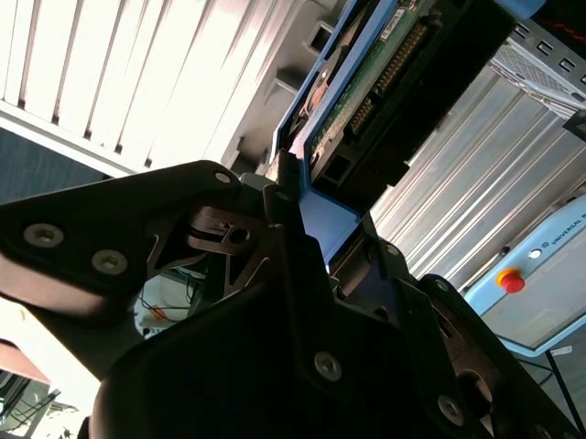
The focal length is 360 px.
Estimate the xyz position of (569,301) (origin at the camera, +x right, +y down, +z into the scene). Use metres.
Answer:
(0.436, 0.132, 0.564)

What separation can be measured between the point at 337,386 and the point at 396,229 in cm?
48.2

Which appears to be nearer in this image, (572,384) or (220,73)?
(220,73)

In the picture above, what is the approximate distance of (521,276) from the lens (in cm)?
51.3

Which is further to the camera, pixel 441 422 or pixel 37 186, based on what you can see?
pixel 37 186

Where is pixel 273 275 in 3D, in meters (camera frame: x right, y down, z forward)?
(-0.004, 0.014, 0.087)

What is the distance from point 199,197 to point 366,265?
62mm

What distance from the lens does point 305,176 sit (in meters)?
0.136

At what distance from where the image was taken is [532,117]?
437mm

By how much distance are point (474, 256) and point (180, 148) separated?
0.455m

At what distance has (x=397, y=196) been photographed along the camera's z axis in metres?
0.495

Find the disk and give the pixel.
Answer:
(320, 90)

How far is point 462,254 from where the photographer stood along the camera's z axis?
549 mm

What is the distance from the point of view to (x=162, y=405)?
2.11 inches

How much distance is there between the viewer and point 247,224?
107mm

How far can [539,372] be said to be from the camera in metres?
1.741

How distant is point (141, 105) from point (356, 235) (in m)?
0.384

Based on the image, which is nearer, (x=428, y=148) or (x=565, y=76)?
(x=565, y=76)
